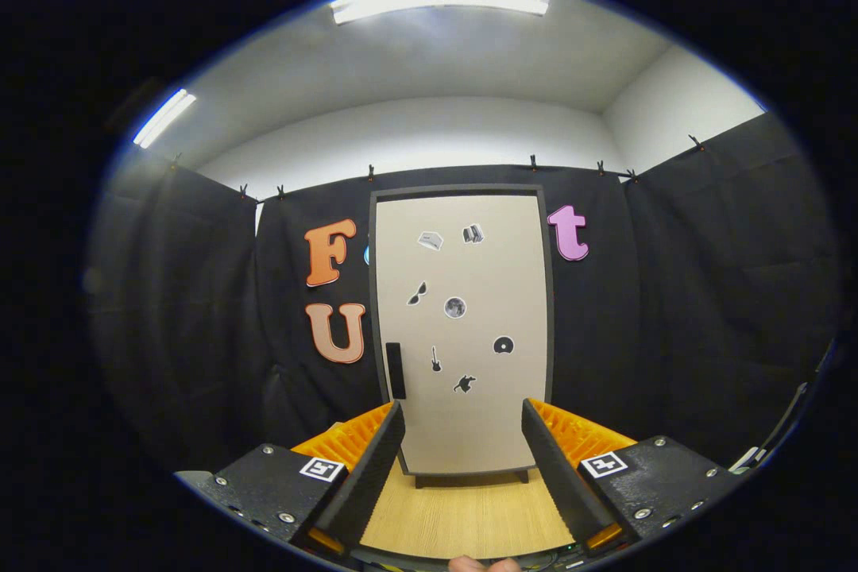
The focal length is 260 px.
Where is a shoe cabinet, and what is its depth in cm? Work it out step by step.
Pixel: (463, 334)
Edges: (380, 333), (552, 328)
Apparent span = √((552 - 380)² + (333 - 328)²) = 172 px
True span ≈ 36.0 cm
Depth = focal length · true span / apparent span = 260 · 36.0 / 172 = 54.4 cm
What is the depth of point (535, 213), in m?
0.524
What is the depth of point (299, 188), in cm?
108.6
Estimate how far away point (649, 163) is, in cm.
104.0
